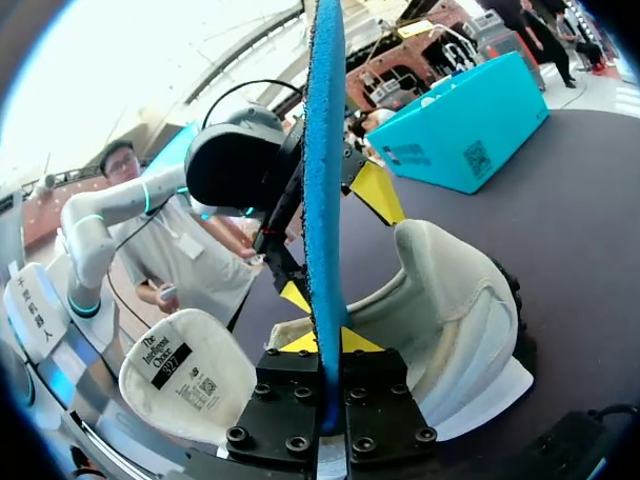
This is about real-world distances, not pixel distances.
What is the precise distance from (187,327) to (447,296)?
0.137 m

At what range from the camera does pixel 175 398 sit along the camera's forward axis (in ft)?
0.280

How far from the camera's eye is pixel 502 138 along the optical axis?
22.1 centimetres

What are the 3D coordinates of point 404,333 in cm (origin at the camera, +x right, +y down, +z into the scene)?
(5.0, 5.6, 11.8)

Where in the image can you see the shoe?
(455, 305)

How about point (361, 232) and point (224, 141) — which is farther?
point (361, 232)

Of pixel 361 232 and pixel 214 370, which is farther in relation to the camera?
pixel 361 232

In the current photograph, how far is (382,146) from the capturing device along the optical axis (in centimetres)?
48.4

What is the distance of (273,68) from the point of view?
477.3 cm

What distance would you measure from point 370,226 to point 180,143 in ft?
4.925

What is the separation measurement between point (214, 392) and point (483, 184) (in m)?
0.380

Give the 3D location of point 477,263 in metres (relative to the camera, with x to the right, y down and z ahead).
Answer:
(0.067, 0.010, 0.077)

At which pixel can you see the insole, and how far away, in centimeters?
(323, 178), 5.8 centimeters

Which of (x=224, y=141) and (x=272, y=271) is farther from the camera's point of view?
(x=272, y=271)

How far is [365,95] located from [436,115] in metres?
6.864

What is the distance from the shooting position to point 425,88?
4.569 m

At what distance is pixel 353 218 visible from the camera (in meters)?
0.568

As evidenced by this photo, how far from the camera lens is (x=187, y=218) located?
2.618 ft

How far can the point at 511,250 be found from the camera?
15.1 cm
